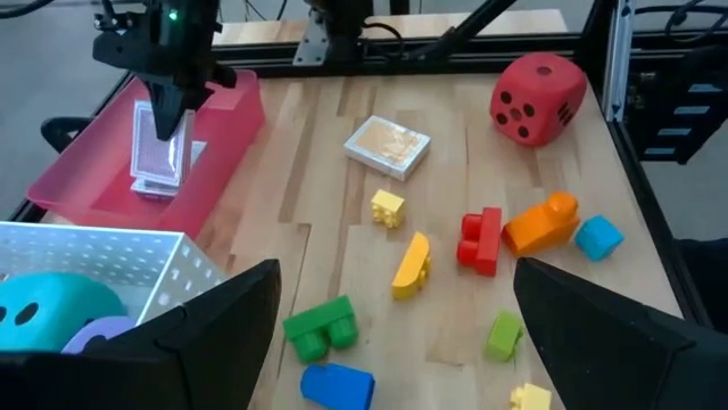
[request] Figure out if the end effector must move up or down in its own image frame to point at the green brick near (506, 330).
[reply] down
[request] For alignment with the blue brick near (600, 238), would you move the gripper left or right?
[reply] right
[request] What direction, left or right, puts the gripper in line with the green brick near (506, 330)?
[reply] right
